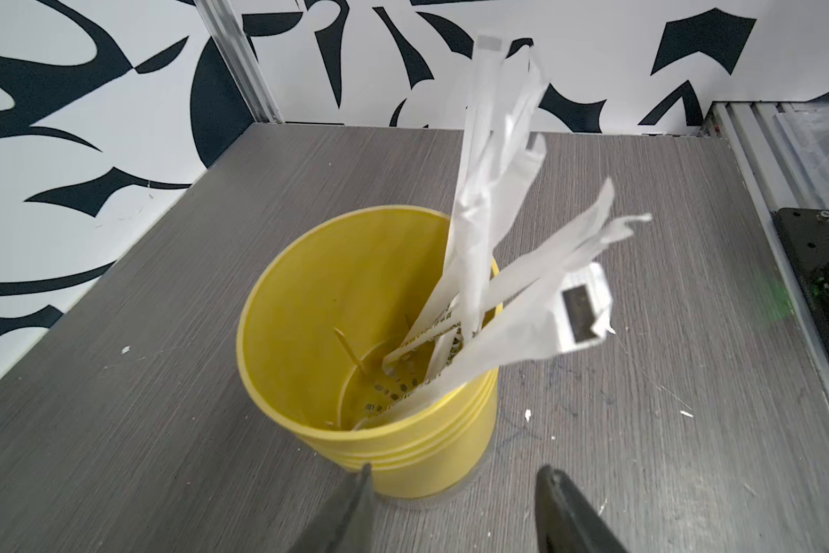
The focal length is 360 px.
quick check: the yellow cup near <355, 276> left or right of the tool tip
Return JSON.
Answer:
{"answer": "left"}
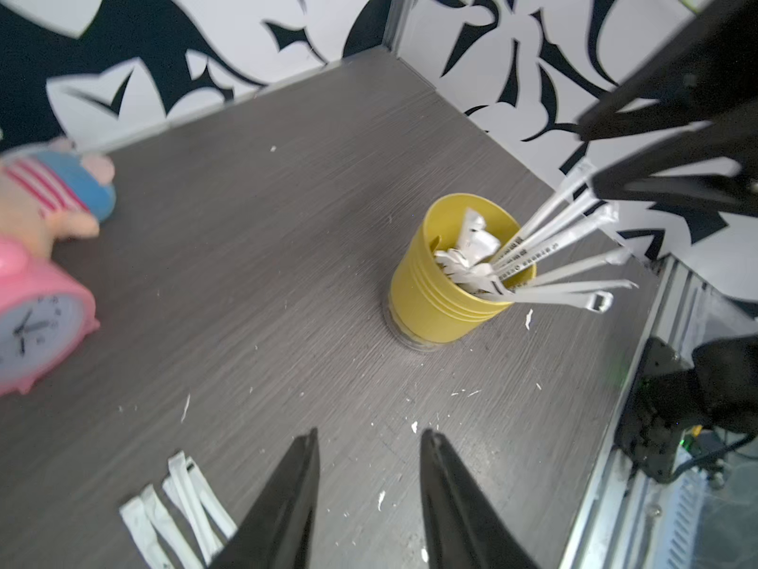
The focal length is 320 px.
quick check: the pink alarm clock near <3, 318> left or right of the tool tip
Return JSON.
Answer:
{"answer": "left"}
